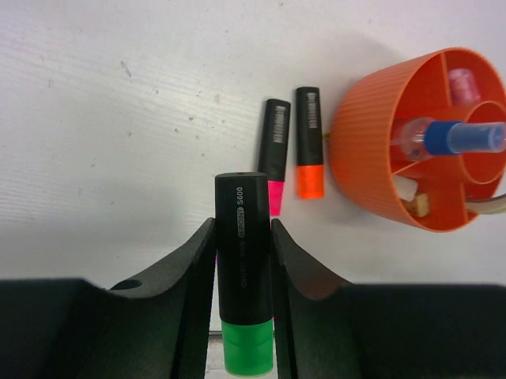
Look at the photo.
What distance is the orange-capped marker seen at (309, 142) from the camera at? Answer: approximately 28.8 cm
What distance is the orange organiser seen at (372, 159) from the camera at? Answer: approximately 23.5 cm
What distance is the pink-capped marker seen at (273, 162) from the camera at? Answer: approximately 27.5 cm
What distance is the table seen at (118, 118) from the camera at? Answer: approximately 23.6 cm
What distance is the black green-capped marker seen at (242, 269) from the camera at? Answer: approximately 14.1 cm
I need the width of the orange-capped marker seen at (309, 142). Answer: approximately 2.5 cm
